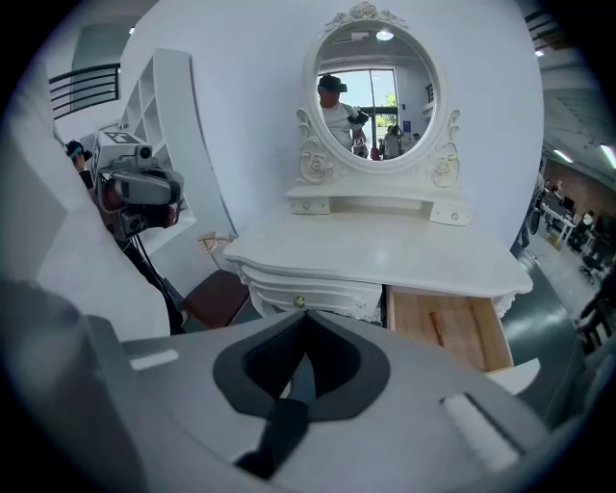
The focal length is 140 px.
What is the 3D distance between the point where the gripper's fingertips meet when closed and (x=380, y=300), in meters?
0.317

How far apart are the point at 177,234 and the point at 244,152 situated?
620 mm

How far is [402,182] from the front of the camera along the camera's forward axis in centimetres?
50.3

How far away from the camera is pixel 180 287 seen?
71.2 cm

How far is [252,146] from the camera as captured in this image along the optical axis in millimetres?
676

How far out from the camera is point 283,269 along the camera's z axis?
0.375m

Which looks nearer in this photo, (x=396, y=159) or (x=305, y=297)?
(x=305, y=297)

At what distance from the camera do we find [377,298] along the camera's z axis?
1.070 ft

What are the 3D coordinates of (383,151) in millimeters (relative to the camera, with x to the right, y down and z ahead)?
(305, -374, 491)

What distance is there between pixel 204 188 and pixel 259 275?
2.749ft

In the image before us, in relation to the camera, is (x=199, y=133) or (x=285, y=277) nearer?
(x=285, y=277)

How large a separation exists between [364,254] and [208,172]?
1084 millimetres

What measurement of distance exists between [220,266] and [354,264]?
0.971 m

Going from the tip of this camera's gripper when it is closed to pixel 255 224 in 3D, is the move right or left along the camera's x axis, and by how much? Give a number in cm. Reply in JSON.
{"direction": "left", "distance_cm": 22.1}

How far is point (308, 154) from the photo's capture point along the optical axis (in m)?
0.568

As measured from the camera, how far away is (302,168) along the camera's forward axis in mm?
609

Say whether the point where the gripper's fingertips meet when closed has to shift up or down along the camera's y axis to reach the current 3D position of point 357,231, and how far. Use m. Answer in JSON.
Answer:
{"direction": "up", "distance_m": 0.095}

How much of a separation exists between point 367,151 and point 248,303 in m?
0.953

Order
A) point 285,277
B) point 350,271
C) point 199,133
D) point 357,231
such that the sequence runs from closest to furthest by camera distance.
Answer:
point 350,271 → point 285,277 → point 357,231 → point 199,133

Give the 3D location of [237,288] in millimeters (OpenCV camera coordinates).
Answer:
(-416, 260, 788)

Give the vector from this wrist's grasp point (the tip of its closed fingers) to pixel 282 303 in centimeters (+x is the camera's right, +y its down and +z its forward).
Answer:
(-7.1, 13.0, 31.7)

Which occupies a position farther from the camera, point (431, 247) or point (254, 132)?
point (254, 132)

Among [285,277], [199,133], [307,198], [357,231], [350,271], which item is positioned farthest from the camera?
[199,133]

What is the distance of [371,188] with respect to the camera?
52.8 cm

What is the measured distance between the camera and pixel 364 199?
1.930 ft

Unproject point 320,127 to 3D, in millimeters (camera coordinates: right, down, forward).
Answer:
(48, -462, 485)

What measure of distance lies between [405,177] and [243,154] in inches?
33.02
